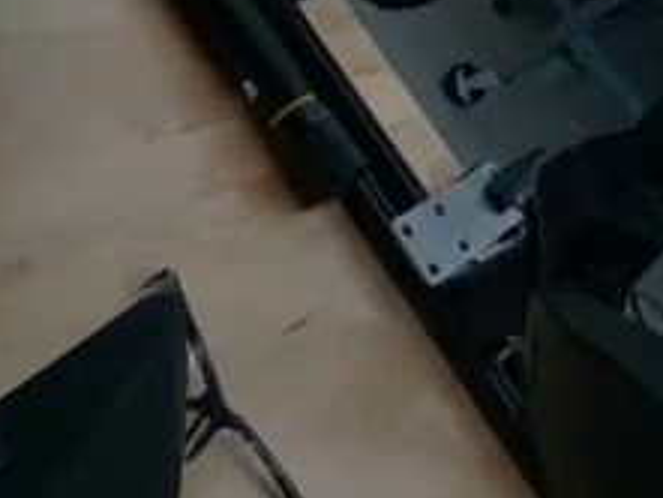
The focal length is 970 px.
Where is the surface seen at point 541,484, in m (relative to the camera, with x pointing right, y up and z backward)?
(0.134, -0.152, -0.655)

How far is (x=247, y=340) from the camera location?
1.751 feet

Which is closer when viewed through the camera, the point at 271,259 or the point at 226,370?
the point at 226,370

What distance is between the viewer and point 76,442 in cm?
6.9

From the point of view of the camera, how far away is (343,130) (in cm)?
69.1

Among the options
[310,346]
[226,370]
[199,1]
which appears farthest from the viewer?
[199,1]

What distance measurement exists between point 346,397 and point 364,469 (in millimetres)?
42

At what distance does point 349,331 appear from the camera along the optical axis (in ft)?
1.98

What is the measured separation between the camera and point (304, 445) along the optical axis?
1.724ft

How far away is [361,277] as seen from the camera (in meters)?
0.64

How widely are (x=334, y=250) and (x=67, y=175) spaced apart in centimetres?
19.9

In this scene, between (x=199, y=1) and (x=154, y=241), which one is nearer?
(x=154, y=241)

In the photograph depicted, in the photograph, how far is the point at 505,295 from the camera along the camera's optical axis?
2.120 feet

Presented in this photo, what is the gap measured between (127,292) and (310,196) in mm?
177

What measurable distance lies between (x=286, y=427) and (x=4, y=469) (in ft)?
1.52

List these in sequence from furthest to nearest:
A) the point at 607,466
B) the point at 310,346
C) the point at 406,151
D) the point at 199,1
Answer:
1. the point at 406,151
2. the point at 199,1
3. the point at 310,346
4. the point at 607,466

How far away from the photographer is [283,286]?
1.898 ft

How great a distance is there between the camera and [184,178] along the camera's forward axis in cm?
56.3

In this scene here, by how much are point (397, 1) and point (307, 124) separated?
19.8cm

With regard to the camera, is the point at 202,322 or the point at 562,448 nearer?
the point at 562,448

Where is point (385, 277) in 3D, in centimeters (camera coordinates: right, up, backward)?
(3.5, -1.8, -65.8)

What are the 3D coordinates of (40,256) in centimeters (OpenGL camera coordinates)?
(-14.0, -0.3, -45.8)

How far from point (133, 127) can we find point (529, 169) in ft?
1.15
